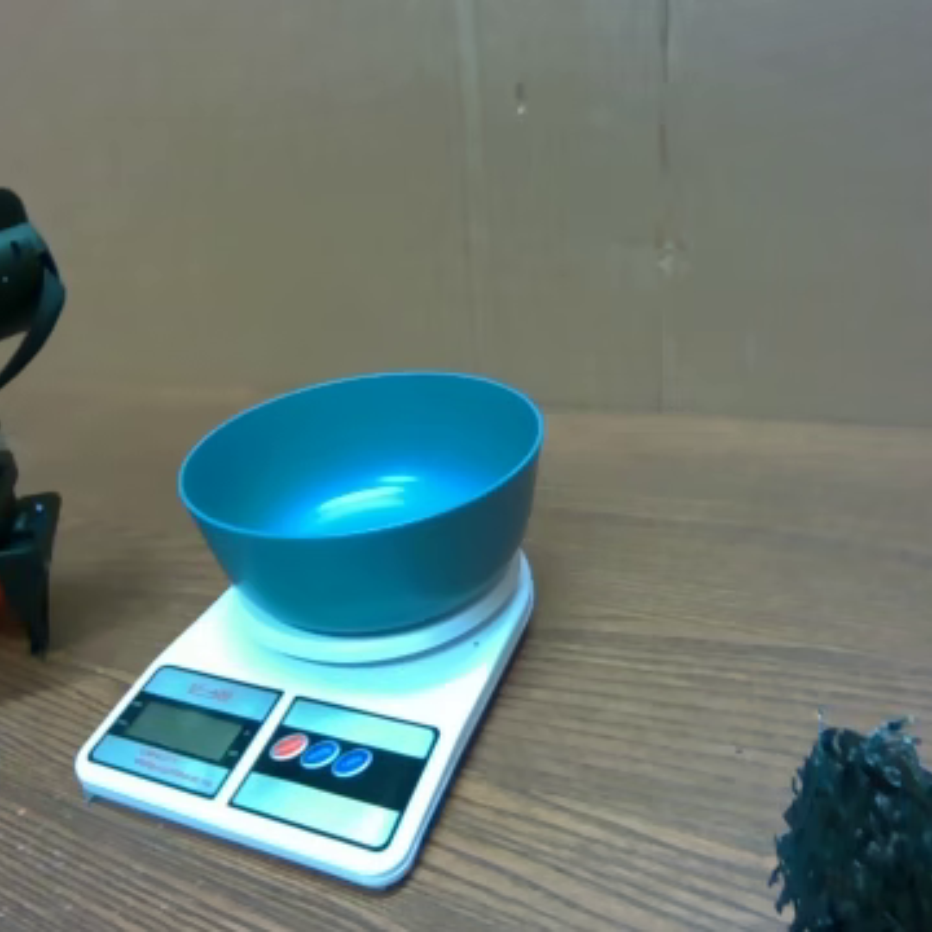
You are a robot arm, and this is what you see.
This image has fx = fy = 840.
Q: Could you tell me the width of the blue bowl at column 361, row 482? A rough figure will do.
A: 153 mm
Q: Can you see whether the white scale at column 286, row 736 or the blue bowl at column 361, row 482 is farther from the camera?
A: the blue bowl
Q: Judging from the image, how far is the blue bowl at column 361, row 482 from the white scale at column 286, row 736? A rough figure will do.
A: 163 mm
